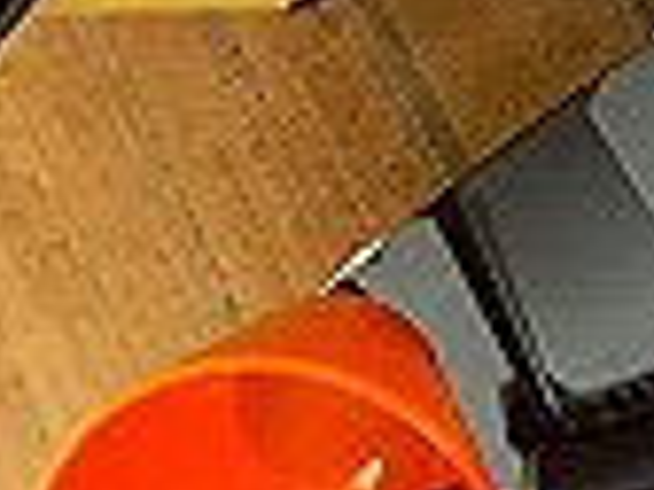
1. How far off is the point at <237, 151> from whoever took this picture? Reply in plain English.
The camera is 1277mm from the point at <237, 151>.
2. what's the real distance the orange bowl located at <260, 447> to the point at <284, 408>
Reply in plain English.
approx 11mm
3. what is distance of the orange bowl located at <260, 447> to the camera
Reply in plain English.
That's 174mm.
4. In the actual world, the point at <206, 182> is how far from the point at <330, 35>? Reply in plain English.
437mm or so.
